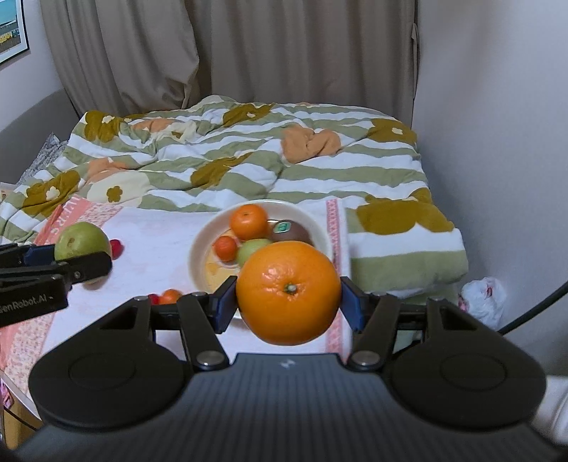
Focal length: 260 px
What's the straight distance from the point at (315,208) over to the tiny orange fruit at (225,248)? Answer 'absent' if you can't see it. Answer: approx 17.7 cm
Determine the distance from the white plastic bag at (485,297) to the point at (151,39). Answer 'absent' if you can't see it. Answer: ~173.9 cm
Locate the white bowl with one point. Answer 'absent' if you can't see it. Answer: (199,245)
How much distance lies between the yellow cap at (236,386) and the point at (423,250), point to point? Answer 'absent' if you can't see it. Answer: absent
